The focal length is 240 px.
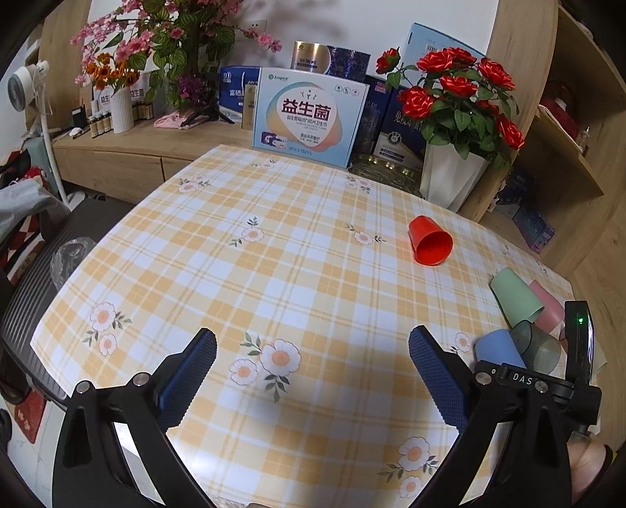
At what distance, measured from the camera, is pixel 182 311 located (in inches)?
9.09

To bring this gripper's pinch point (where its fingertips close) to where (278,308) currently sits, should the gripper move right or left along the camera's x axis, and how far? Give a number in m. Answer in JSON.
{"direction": "left", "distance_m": 0.036}

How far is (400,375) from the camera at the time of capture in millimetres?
227

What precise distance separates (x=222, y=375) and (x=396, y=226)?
365 millimetres

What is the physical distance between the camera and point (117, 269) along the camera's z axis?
24.1 cm

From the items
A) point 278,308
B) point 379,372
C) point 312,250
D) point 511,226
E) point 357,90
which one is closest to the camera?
point 379,372

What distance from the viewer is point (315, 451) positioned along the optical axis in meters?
0.162

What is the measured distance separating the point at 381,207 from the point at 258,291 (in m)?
0.305

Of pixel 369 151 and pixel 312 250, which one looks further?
pixel 369 151

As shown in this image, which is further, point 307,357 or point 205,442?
point 307,357

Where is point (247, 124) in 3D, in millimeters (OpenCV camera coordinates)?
(-220, -461, 709)

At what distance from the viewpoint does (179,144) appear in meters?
0.599

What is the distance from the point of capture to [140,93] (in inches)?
27.16

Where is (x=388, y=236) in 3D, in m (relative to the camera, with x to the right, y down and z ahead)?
(0.130, -0.039, 0.392)

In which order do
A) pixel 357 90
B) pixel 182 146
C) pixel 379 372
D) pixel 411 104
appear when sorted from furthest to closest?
pixel 182 146, pixel 357 90, pixel 411 104, pixel 379 372

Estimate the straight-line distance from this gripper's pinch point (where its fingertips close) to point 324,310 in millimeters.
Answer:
142

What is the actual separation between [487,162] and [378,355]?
498mm

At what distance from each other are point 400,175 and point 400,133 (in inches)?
5.90

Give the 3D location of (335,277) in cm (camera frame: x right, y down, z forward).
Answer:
(3.1, 2.3, 30.7)

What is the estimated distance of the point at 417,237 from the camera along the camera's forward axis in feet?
1.139

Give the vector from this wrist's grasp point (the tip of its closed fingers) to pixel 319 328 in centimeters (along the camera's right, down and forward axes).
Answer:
(0.9, 4.0, 12.2)

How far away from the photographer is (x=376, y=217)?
42.4cm

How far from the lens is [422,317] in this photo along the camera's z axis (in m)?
0.287

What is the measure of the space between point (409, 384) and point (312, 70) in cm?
74.0

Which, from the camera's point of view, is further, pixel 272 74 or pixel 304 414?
pixel 272 74

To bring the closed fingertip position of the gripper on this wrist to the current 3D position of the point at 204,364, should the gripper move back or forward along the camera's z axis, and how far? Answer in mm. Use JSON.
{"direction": "back", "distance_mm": 38}

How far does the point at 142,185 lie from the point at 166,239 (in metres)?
0.573
